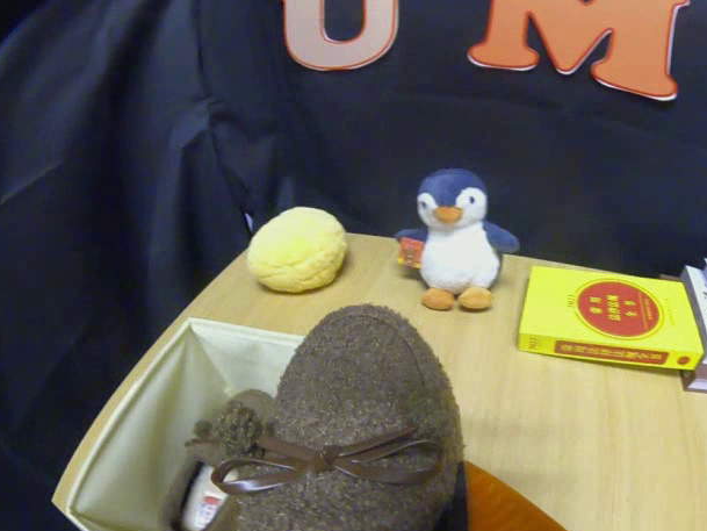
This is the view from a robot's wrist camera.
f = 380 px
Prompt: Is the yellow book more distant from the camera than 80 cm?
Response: no

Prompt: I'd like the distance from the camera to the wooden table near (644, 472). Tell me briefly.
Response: Somewhere near 27.1 cm.

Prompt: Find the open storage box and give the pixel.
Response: (151, 425)

